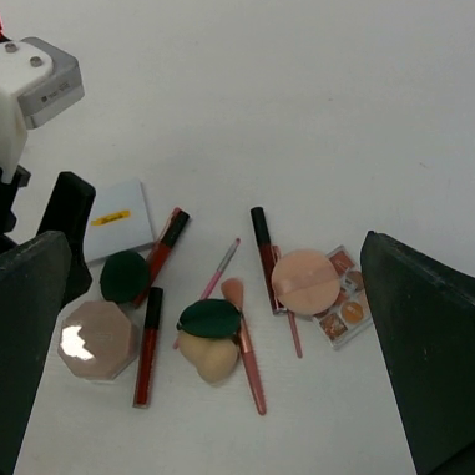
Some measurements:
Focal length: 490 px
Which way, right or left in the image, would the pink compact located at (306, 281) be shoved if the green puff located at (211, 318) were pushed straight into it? Right
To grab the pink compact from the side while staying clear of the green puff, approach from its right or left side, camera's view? Right
